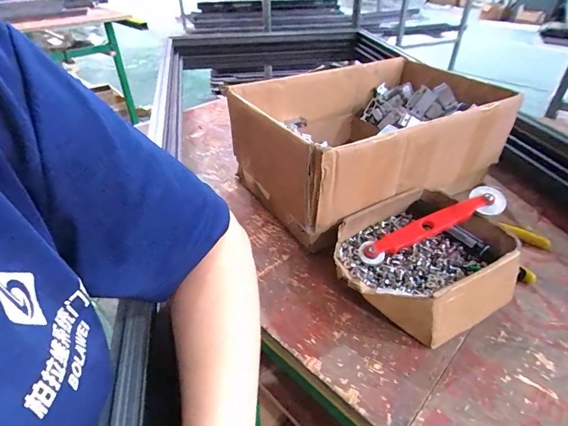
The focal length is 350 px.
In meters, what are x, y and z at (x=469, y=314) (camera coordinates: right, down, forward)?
(0.202, 0.111, 0.386)

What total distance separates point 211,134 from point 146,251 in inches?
23.69

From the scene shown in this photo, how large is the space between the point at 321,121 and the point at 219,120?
0.309m

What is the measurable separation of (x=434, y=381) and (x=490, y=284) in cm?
12.4

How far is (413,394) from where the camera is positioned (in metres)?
0.341

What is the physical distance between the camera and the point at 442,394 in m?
0.340

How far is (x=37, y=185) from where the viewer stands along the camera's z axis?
0.562ft

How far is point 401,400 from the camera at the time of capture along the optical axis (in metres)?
0.335

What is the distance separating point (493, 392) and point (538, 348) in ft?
0.276

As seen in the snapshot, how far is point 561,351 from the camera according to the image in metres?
0.376

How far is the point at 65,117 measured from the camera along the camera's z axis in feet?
0.589

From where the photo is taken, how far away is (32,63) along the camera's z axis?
0.174 meters

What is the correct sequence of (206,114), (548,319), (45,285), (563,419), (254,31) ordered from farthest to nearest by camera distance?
1. (254,31)
2. (206,114)
3. (548,319)
4. (563,419)
5. (45,285)

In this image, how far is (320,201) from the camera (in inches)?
17.14

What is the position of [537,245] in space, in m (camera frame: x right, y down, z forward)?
(0.352, 0.045, 0.493)

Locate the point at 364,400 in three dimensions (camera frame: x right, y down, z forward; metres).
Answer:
(0.076, 0.177, 0.334)

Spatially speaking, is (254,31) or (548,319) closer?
(548,319)

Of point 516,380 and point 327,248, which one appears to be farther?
point 327,248

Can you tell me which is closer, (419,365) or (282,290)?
(419,365)

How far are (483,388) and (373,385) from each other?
0.347 feet

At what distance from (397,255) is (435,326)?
113 mm

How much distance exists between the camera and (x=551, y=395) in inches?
13.35

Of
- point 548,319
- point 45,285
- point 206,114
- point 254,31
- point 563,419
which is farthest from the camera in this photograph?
point 254,31
